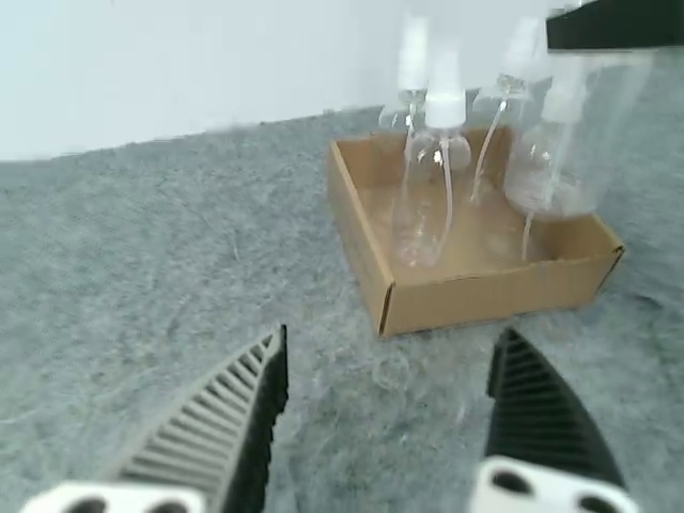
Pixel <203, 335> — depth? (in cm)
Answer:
about 33.4 centimeters
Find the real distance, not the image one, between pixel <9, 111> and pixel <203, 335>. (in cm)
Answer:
about 35.5 centimeters
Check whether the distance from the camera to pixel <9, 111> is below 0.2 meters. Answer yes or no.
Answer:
no
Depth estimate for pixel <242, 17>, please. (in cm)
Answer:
about 51.0 centimeters
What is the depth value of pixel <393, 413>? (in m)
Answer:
about 0.284 meters
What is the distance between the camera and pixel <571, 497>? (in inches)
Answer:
about 2.8 inches
